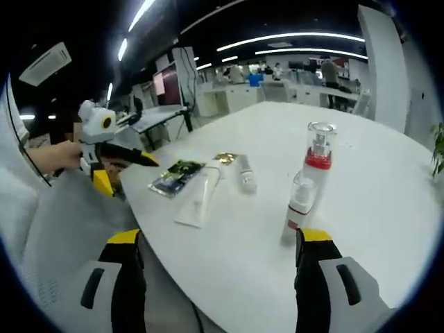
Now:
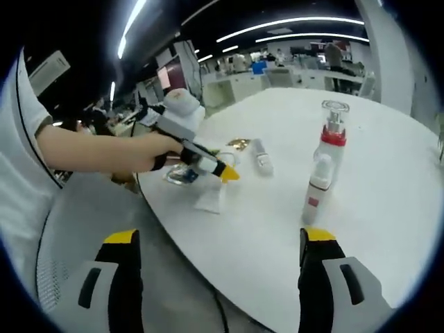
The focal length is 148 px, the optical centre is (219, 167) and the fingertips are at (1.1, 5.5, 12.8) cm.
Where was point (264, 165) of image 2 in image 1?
[248, 182]
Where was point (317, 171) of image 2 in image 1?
[297, 194]
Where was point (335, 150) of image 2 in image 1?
[319, 173]
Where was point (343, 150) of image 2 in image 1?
[327, 173]
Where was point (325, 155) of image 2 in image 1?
[307, 180]
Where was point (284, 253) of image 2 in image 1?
[264, 272]
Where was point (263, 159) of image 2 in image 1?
[248, 176]
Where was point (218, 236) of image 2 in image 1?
[198, 250]
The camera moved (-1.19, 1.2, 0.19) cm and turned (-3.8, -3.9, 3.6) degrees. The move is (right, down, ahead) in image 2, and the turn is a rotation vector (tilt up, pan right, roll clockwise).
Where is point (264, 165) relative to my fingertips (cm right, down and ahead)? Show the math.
Same point in image 1: (248, 182)
Lens distortion: small
With the camera's turn undone = (248, 182) rotated by (3.8, 3.9, -3.6) degrees = (259, 170)
Shift in x = 259 - 264 = -5 px, too small to triangulate
Estimated depth ≈ 30.2 cm
Right of the camera ≈ 9.5 cm
Down from the camera ≈ -0.4 cm
Offset = (right, down, depth) - fingertips = (9.5, -0.4, 30.2) - (1.1, 5.5, 12.8) = (8.4, -5.9, 17.4) cm
Between the fingers? no
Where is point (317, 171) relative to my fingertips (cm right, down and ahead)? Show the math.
Same point in image 1: (297, 194)
Lens distortion: too large to triangulate
Estimated depth ≈ 14.4 cm
Right of the camera ≈ 11.4 cm
Down from the camera ≈ 0.4 cm
Offset = (right, down, depth) - fingertips = (11.4, 0.4, 14.4) - (1.1, 5.5, 12.8) = (10.3, -5.1, 1.6) cm
Between the fingers? no
